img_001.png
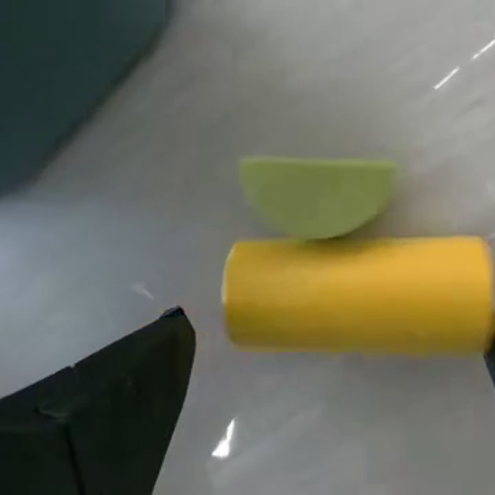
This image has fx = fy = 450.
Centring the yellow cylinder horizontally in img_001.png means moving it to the left.
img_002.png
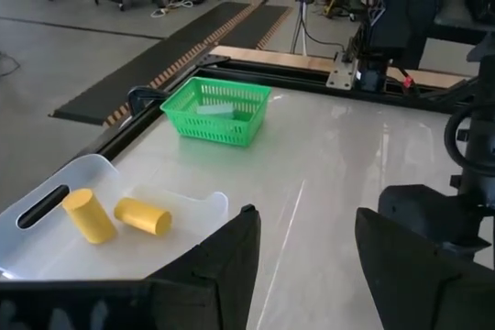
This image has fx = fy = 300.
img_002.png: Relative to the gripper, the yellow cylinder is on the left.
